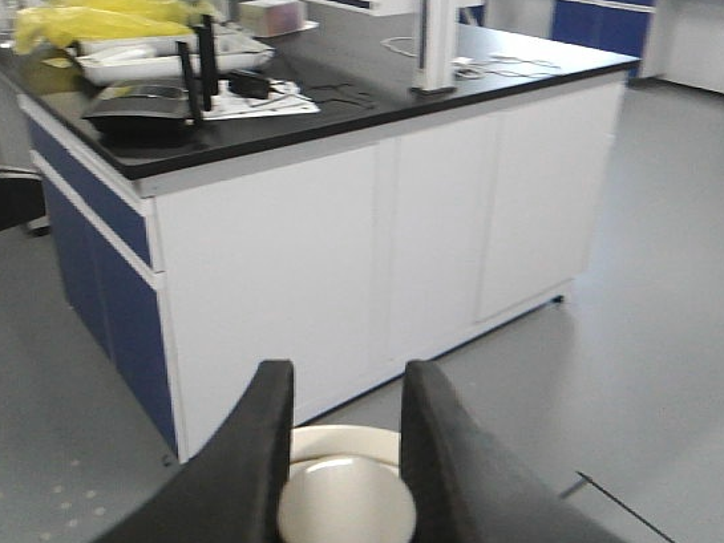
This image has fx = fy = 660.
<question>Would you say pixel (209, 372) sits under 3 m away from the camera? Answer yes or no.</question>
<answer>yes</answer>
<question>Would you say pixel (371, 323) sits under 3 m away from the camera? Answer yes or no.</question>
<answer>yes</answer>
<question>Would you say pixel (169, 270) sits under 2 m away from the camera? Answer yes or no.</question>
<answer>yes</answer>
